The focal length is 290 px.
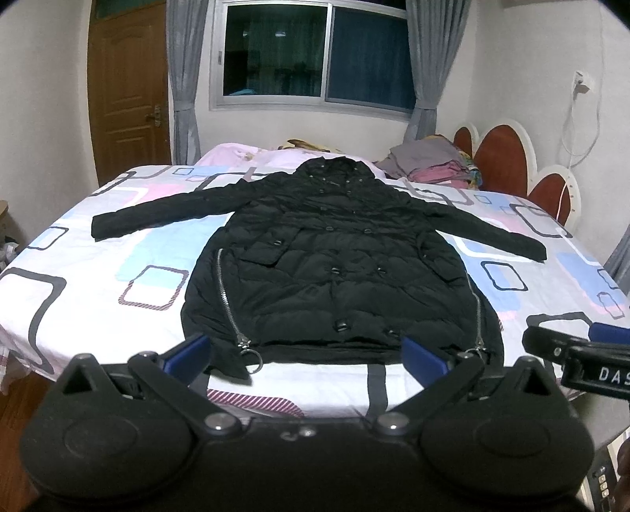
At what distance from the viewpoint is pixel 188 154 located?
6.440 ft

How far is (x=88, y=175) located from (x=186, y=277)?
242.1 centimetres

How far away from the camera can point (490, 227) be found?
0.697 metres

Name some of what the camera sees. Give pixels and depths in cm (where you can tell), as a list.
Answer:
- black padded coat (339, 268): 46.6 cm
- metal ring (254, 360)
- bed (79, 284): 40.6 cm

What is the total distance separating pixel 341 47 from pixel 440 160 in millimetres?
1142

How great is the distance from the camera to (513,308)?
0.463m

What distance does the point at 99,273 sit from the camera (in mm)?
437

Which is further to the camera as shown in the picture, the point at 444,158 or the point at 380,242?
the point at 444,158

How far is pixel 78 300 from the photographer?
37.5 centimetres

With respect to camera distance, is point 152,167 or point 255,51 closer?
point 152,167

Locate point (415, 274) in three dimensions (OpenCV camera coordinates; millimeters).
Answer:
(170, 7, 469)

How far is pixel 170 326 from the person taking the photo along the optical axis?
0.372 metres

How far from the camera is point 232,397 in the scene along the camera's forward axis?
1.012 ft

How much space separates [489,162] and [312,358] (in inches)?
73.90

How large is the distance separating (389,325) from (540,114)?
1.690m

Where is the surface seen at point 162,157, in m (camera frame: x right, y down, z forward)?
(-1.207, -0.893, 1.947)

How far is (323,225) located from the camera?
57.8 centimetres
